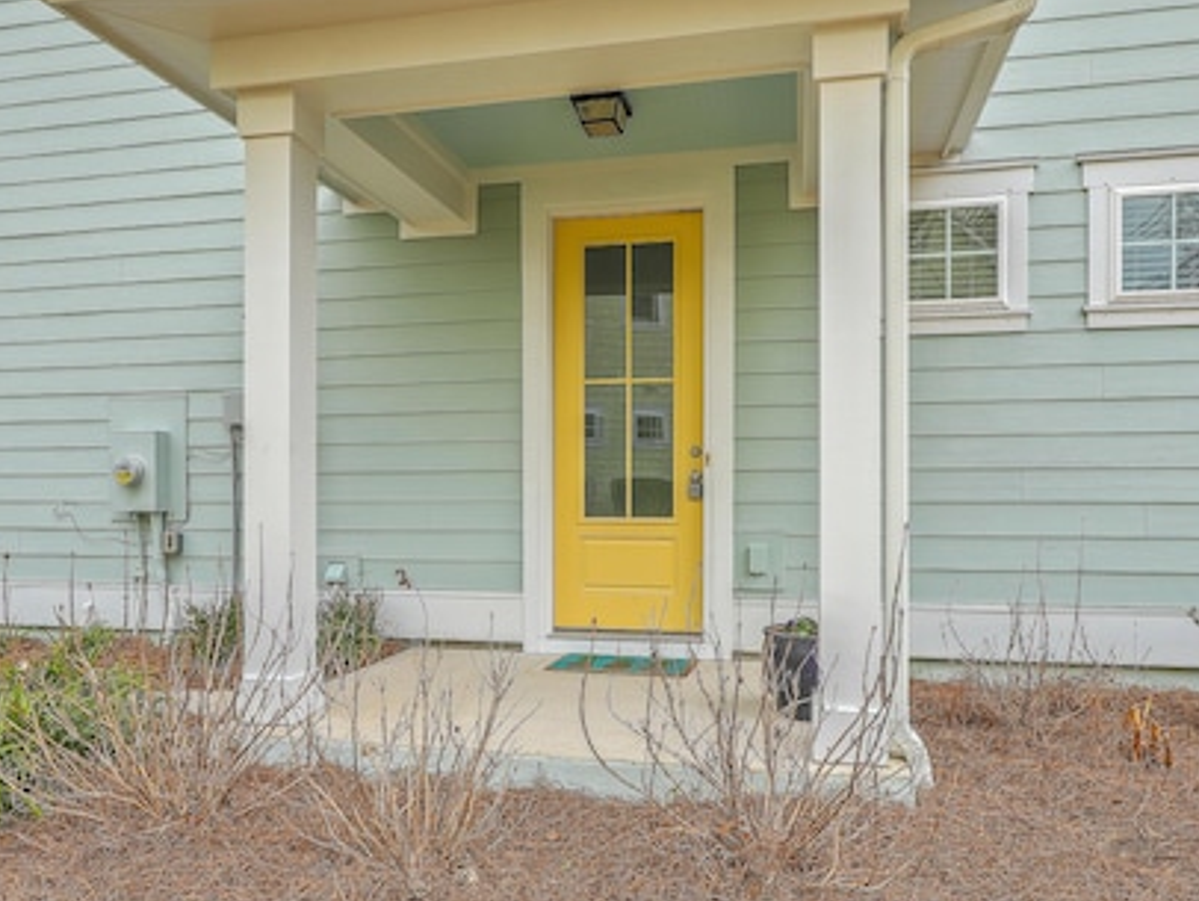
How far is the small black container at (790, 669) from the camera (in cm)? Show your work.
Edge pixels: (798, 618), (797, 720)
Real size ~ 37.5 cm
Size in pixels = sqrt((798 - 797)**2 + (720 - 618)**2) = 102 px
Focal length ~ 940 px
Depth = focal length * real size / size in pixels = 940 * 37.5 / 102 = 345.6 cm
